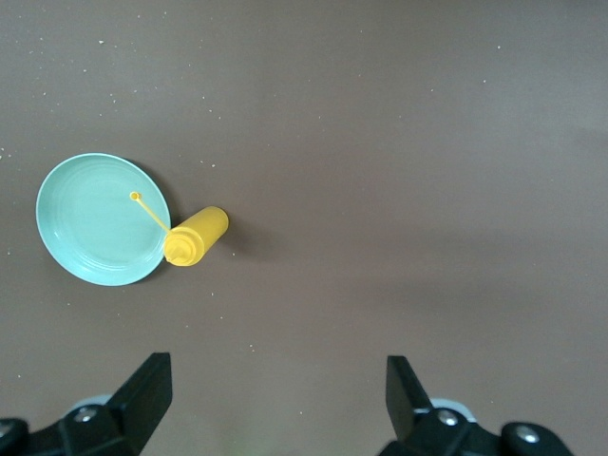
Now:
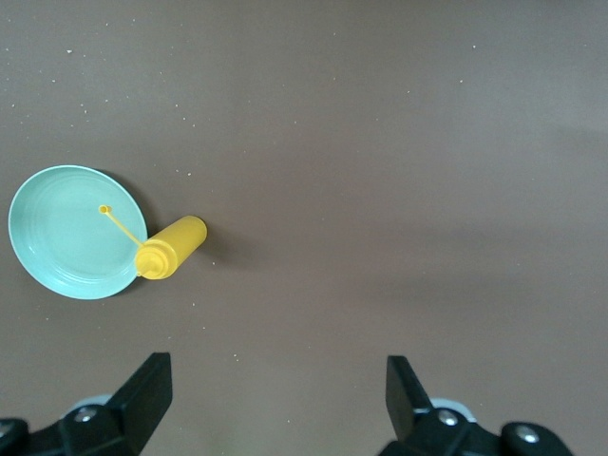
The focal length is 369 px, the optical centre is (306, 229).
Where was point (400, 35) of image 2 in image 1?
[426, 34]
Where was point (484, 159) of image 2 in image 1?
[504, 158]
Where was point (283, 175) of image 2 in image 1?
[305, 169]
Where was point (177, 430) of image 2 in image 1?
[191, 418]
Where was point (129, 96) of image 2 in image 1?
[157, 87]
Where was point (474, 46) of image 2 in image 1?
[499, 46]
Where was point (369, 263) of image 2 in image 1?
[386, 258]
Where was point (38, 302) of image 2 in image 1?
[60, 287]
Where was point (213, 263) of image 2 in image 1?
[233, 254]
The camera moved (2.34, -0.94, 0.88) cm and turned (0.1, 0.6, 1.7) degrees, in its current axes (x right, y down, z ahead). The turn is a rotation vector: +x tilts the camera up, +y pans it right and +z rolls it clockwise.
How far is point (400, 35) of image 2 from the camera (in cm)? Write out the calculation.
In image 1: (426, 34)
Lens distortion: small
Without the rotation = (426, 34) rotated by (-0.1, -0.6, -1.7) degrees = (416, 32)
Parallax in x = 416 - 400 = 16 px
Pixels from centre = 416 - 306 = 110 px
Depth = (focal length × move right - pixels from centre × move ahead) / parallax = (369 × 2.34 - 110 × 0.88) / 16 = (863.46 - 96.8) / 16 = 766.66 / 16 = 47.9 cm
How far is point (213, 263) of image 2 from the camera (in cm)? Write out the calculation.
In image 1: (233, 254)
Lens distortion: small
Without the rotation = (233, 254) rotated by (-0.1, -0.6, -1.7) degrees = (230, 257)
Parallax in x = 230 - 213 = 17 px
Pixels from centre = 230 - 306 = -76 px
Depth = (focal length × move right - pixels from centre × move ahead) / parallax = (369 × 2.34 - (-76) × 0.88) / 17 = (863.46 - (-66.88)) / 17 = 930.34 / 17 = 54.7 cm
